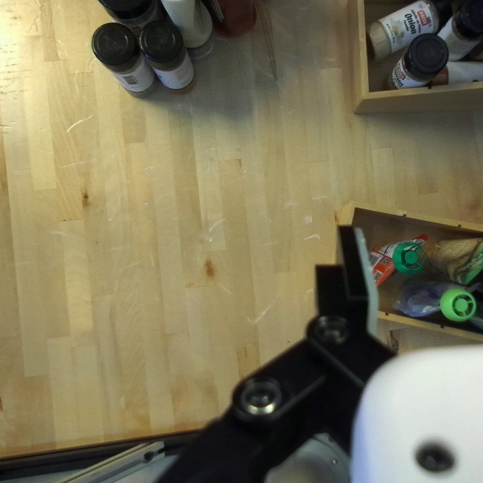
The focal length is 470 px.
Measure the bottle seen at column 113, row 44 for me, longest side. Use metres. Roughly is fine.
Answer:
Approximately 0.09 m.
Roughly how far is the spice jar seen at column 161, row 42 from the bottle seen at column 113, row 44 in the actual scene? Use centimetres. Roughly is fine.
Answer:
Around 5 cm.
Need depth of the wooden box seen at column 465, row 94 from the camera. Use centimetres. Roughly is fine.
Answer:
About 55 cm.
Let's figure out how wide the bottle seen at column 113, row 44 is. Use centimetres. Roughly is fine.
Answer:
Probably around 4 cm.
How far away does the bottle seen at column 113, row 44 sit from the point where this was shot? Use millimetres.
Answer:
The camera is 478 mm from the bottle seen at column 113, row 44.
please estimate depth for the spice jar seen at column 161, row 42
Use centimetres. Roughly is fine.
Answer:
48 cm from the camera.
